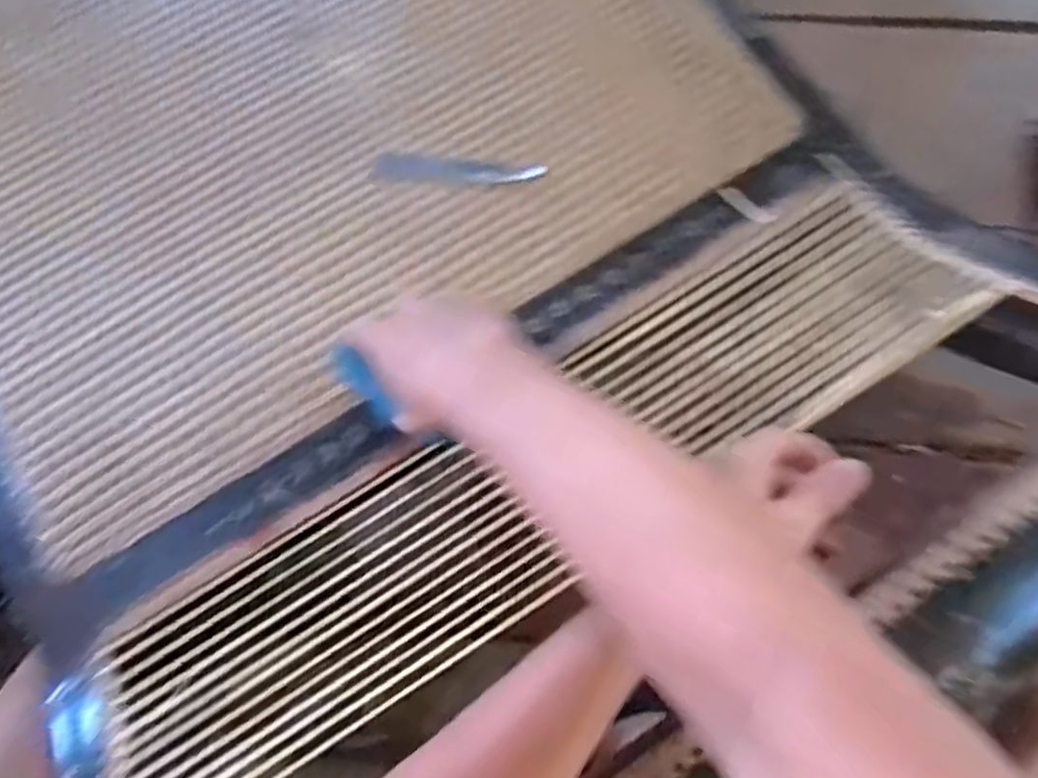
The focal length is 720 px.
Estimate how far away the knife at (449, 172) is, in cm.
60.8
